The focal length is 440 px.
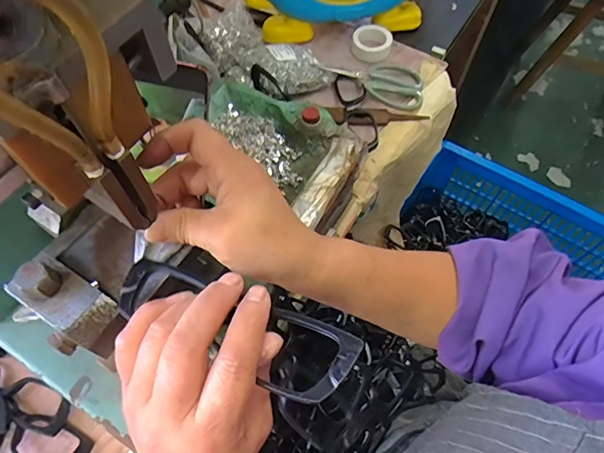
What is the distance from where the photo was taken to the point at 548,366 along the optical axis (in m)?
0.276

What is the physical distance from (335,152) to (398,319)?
207 millimetres

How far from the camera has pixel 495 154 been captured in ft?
5.082

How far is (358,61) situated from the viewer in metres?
0.616

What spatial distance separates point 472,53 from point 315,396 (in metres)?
1.069

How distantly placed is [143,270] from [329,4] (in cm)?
48.3

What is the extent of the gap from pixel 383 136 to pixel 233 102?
0.610 feet

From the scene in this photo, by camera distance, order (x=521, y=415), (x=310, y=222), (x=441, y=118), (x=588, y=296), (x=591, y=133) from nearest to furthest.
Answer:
(x=521, y=415) → (x=588, y=296) → (x=310, y=222) → (x=441, y=118) → (x=591, y=133)

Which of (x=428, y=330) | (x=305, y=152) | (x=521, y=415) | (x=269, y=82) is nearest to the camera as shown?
(x=521, y=415)

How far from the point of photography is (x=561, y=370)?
268 millimetres

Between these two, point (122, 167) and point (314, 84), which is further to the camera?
point (314, 84)

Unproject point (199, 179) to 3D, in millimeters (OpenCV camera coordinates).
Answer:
(-63, -29, 272)

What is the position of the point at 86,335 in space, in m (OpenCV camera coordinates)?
(-0.127, 0.064, 0.259)

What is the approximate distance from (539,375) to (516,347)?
25 millimetres

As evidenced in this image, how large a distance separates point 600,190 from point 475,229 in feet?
2.301

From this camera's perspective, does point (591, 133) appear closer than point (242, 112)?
No

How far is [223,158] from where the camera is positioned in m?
0.255

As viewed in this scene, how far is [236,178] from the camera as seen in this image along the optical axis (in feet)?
0.825

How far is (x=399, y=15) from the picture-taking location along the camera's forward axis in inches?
25.47

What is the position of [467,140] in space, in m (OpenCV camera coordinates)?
(0.589, -0.305, 1.571)

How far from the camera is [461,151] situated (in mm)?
958

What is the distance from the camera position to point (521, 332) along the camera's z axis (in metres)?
0.300

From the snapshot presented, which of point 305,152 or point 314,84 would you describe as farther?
point 314,84
